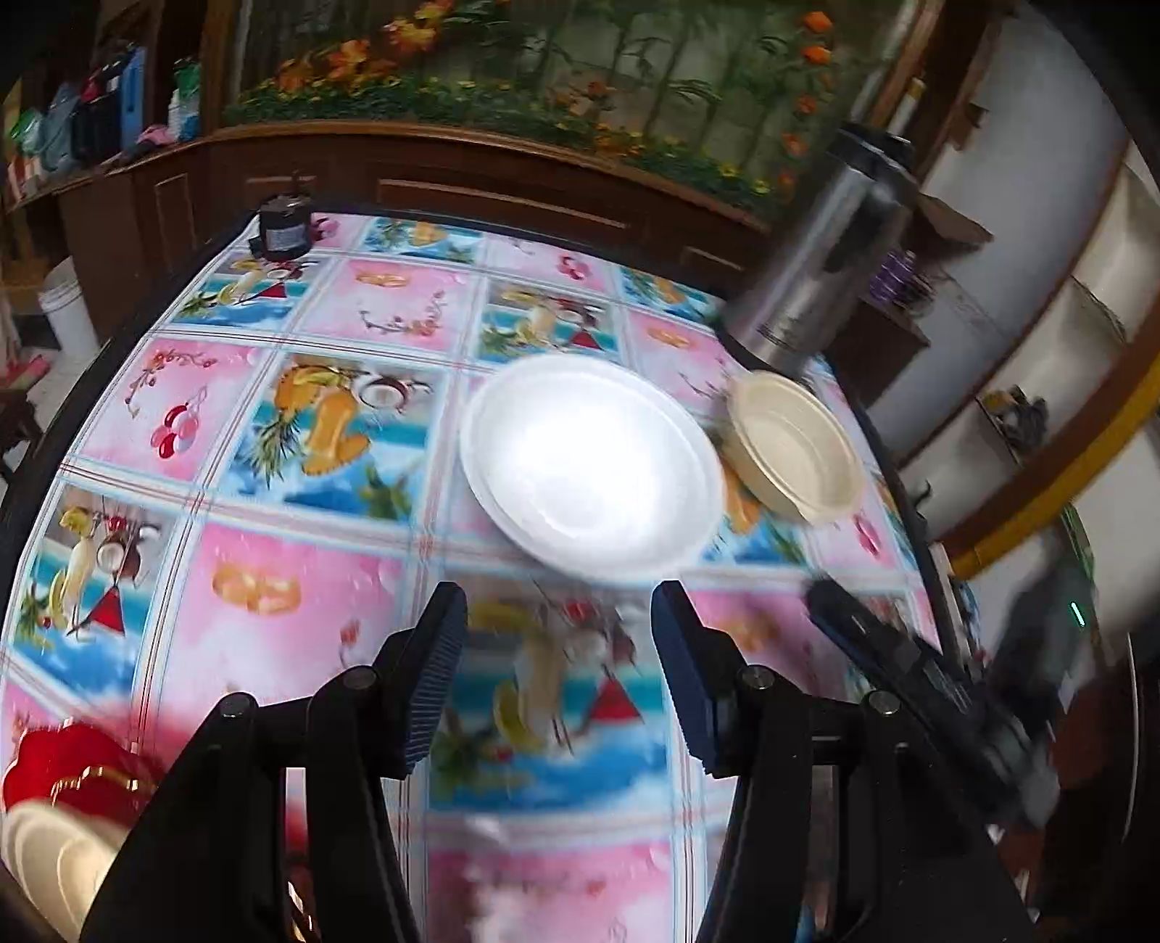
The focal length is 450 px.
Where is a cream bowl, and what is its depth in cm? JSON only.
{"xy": [794, 447], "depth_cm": 37.6}
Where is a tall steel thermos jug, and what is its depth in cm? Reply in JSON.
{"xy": [820, 276], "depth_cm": 35.4}
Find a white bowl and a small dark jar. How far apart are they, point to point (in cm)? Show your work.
White bowl: at (591, 465), depth: about 28.7 cm
Small dark jar: at (283, 225), depth: about 31.4 cm
Gap across the image: about 36.2 cm
Depth gap = 31.4 - 28.7 = 2.7 cm
Total distance = sqrt(gap across the image^2 + depth gap^2) = sqrt(36.2^2 + 2.7^2) = 36.3 cm
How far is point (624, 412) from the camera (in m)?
0.282
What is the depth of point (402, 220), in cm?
43.1
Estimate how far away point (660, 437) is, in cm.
27.7
